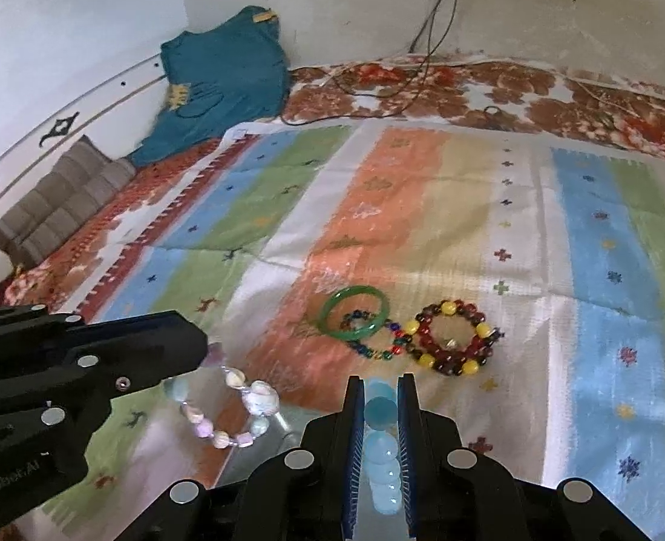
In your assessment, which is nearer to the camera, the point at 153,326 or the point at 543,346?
the point at 153,326

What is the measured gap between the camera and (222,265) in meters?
0.483

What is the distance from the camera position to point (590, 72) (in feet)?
2.237

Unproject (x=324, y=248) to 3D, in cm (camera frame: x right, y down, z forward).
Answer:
(-1.1, -2.8, 47.1)

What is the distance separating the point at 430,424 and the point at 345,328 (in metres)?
0.294

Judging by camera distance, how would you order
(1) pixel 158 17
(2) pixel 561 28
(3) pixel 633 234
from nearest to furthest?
(3) pixel 633 234 < (2) pixel 561 28 < (1) pixel 158 17

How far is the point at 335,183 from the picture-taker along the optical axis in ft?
1.896

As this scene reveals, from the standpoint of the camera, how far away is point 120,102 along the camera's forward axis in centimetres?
92.7

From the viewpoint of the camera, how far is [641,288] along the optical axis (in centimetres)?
32.1

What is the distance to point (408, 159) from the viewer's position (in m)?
0.598

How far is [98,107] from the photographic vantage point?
0.869 meters

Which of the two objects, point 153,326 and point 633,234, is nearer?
point 153,326

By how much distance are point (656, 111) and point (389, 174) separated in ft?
2.244

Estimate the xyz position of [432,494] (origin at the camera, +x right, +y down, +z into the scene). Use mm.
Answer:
(19, 45, 63)

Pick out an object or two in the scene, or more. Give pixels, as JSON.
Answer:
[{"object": "pale pink-and-white bead bracelet", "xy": [242, 407]}]

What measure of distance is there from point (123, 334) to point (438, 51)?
3.395ft

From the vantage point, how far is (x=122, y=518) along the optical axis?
24.5cm

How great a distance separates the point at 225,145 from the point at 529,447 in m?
0.838
